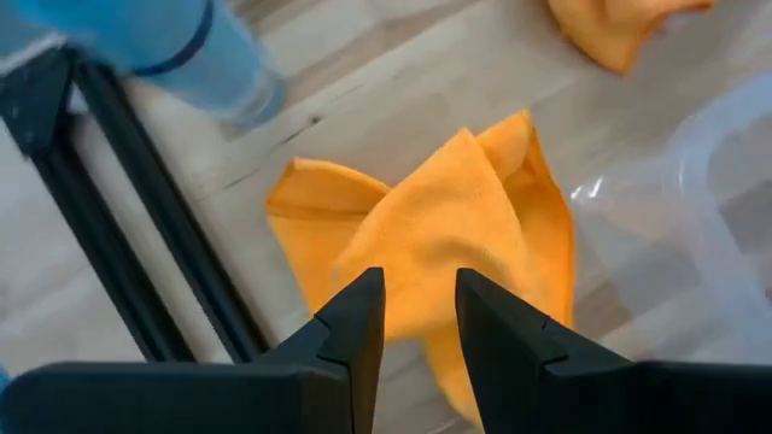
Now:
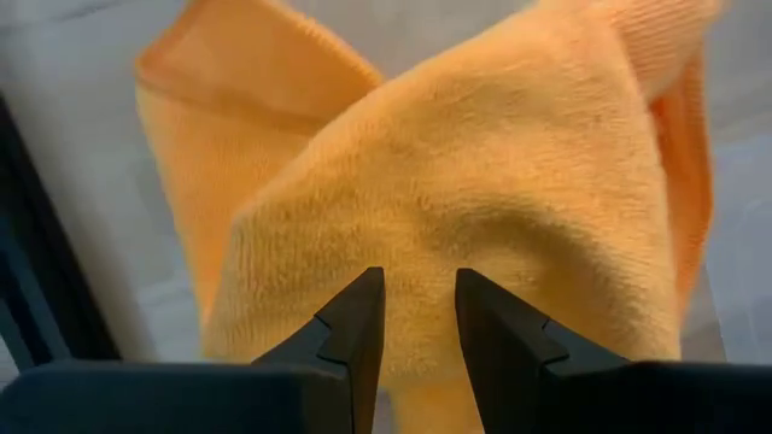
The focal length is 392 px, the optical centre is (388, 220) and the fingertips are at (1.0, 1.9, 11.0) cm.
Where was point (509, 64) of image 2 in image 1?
[439, 175]
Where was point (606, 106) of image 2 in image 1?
[483, 189]
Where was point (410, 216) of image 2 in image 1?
[409, 254]
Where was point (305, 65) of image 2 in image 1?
[353, 193]
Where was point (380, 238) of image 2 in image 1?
[397, 266]
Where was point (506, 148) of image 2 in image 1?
[444, 215]
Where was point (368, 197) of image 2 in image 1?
[389, 247]
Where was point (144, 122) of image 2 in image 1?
[274, 231]
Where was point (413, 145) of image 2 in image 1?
[405, 219]
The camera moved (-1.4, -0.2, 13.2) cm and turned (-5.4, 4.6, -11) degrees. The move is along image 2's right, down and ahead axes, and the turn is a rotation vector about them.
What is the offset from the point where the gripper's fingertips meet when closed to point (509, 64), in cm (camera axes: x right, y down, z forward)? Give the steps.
Match in image 1: (439, 175)
Lens distortion: small
Without the rotation = (439, 175) rotated by (5.4, -4.6, 11) degrees = (419, 145)
Parallax in x = 419 - 509 = -90 px
Pixels from centre = 419 - 388 = 31 px
Depth = (focal length × move right - pixels from centre × move ahead) / parallax = (392 × (-1.4) - 31 × 13.2) / (-90) = (-548.8 - 409.2) / (-90) = -958 / (-90) = 10.6 cm
Right of the camera = (x - centre x) × depth / focal length = (509 - 388) × 10.6 / 392 = 3.3 cm
Down from the camera = (y - centre y) × depth / focal length = (64 - 220) × 10.6 / 392 = -4.2 cm
Offset = (right, down, depth) - fingertips = (3.3, -4.2, 10.6) - (1.0, 1.9, 11.0) = (2.3, -6.1, -0.4) cm
Would closing now pinch that exact spot? no
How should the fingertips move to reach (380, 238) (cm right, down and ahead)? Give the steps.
Match in image 1: (397, 266)
Lens distortion: small, but there's too little parallax to triangulate reliably
Depth ≈ 11.7 cm
Right of the camera = (x - centre x) × depth / focal length = (380 - 388) × 11.7 / 392 = -0.2 cm
Down from the camera = (y - centre y) × depth / focal length = (238 - 220) × 11.7 / 392 = 0.5 cm
Offset = (right, down, depth) - fingertips = (-0.2, 0.5, 11.7) - (1.0, 1.9, 11.0) = (-1.2, -1.4, 0.7) cm
Would closing now pinch that exact spot? maybe
